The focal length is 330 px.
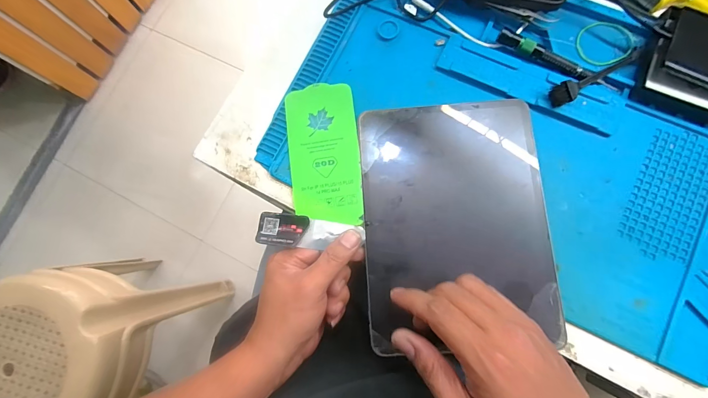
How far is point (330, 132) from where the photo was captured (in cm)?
35.0

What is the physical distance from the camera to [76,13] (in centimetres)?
106.7

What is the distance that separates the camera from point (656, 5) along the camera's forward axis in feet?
1.174

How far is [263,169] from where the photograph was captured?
1.159 ft

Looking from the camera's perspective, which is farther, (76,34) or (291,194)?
(76,34)

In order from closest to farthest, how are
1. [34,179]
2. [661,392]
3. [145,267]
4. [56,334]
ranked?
[661,392], [56,334], [145,267], [34,179]

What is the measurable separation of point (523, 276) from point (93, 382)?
2.360 ft

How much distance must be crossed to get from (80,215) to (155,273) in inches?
15.32

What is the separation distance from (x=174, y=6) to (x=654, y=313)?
158.5cm

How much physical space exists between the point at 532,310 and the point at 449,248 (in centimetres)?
9.1

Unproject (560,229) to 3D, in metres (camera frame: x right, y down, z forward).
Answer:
(0.199, 0.030, 0.319)

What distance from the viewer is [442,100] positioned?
1.170 feet

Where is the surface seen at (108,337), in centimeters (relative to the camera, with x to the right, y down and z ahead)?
(-45.0, 25.5, 58.3)

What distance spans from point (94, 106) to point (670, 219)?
1.602 meters

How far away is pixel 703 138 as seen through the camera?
337mm

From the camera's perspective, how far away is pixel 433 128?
347 mm

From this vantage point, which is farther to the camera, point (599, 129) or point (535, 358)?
point (599, 129)

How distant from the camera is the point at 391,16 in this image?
373 millimetres

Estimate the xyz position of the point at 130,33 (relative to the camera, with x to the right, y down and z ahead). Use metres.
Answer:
(-0.862, -0.636, 1.244)

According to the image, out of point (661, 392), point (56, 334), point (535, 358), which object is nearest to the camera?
point (535, 358)

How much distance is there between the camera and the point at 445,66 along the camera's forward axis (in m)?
0.357

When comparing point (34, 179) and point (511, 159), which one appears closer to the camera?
point (511, 159)

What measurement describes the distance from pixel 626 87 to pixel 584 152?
0.081 metres
